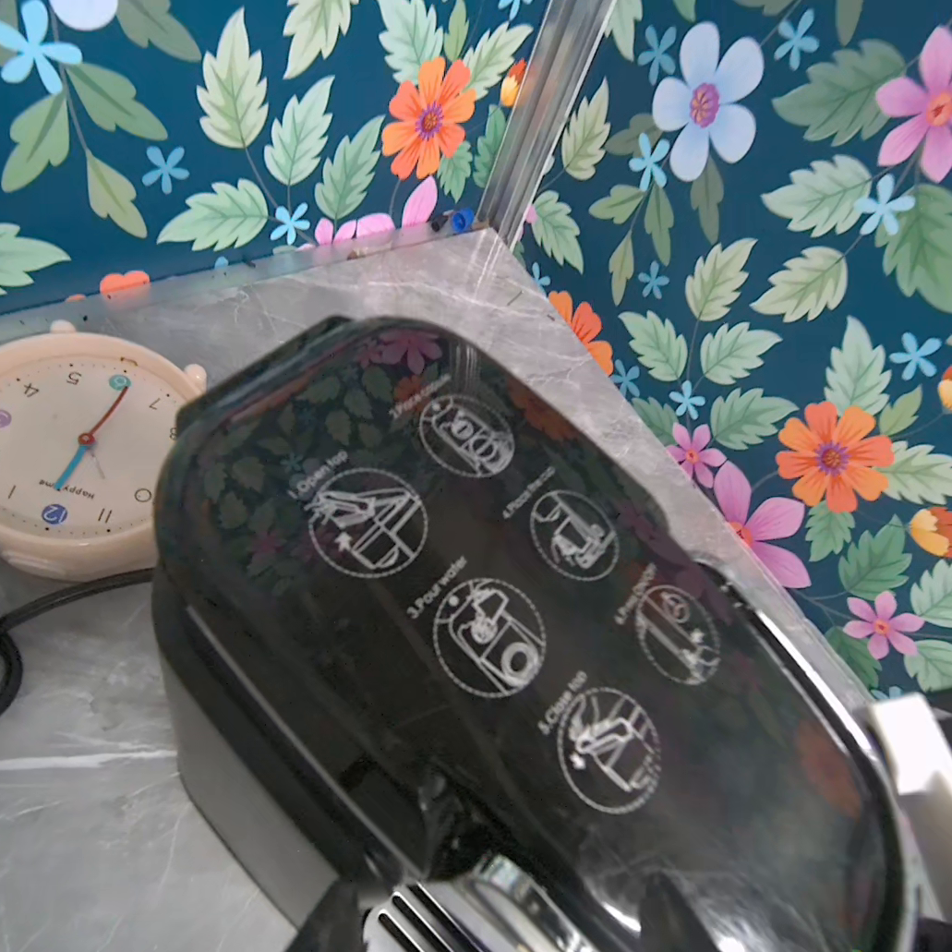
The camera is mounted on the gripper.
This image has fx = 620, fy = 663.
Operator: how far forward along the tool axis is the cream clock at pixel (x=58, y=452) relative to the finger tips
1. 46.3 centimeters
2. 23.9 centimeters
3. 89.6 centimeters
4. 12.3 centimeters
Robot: 2
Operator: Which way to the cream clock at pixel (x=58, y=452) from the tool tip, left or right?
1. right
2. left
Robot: 2
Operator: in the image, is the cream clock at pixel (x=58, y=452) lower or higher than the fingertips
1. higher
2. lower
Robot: 1
